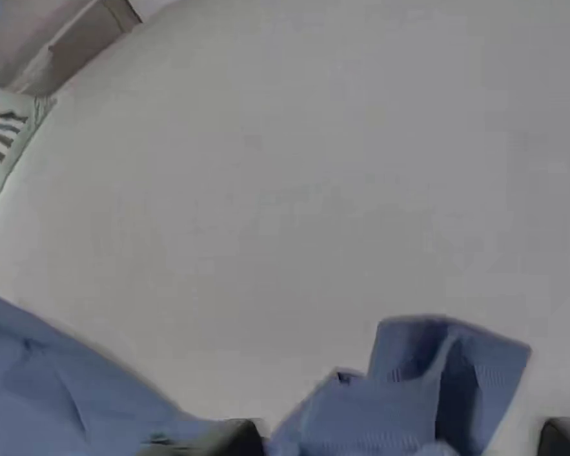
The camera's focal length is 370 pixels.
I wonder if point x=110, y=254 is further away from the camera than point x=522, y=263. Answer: yes
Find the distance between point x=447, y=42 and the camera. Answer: around 25.6 cm
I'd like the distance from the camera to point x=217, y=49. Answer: around 47.9 cm
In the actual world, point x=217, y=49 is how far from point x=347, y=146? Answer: around 34.1 cm
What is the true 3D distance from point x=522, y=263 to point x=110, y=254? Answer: around 31.6 cm
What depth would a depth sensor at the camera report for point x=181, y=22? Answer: around 74.3 cm
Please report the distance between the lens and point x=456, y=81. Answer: around 22.4 cm
